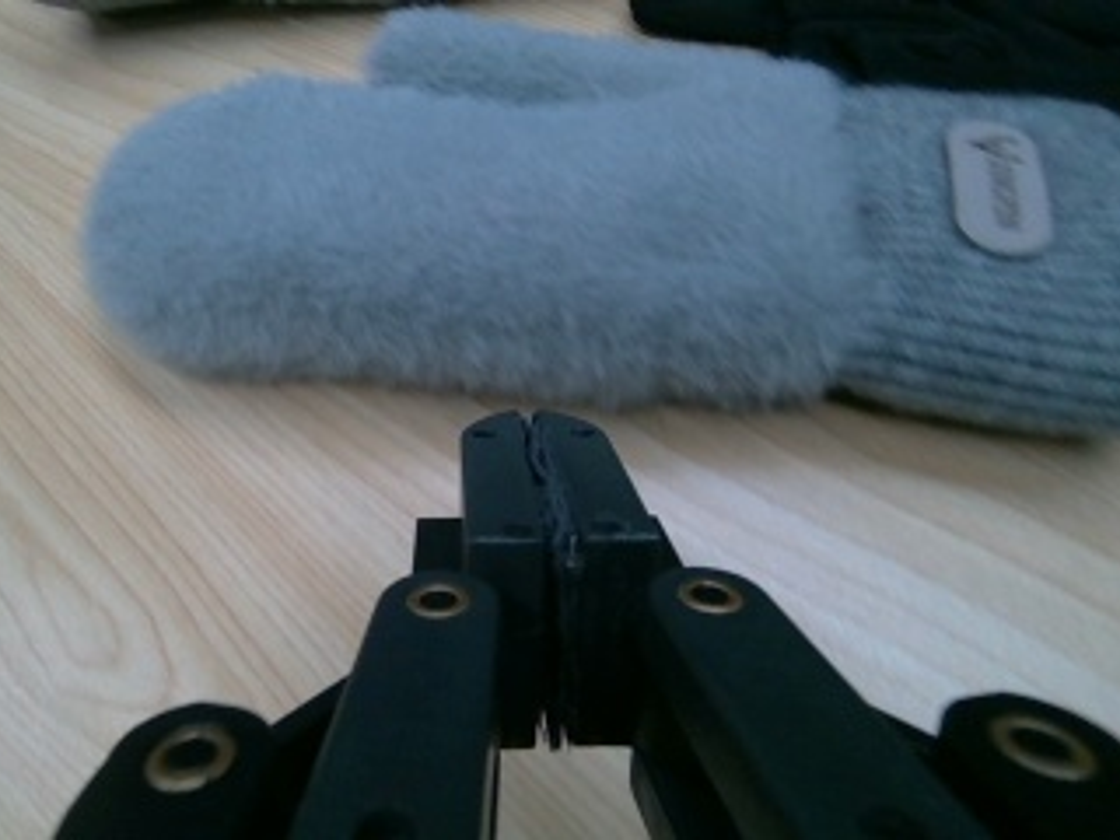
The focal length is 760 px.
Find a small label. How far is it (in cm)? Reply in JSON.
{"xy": [999, 194], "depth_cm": 14.0}
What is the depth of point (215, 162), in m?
0.161
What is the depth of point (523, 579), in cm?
7.6
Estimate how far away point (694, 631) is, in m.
0.064
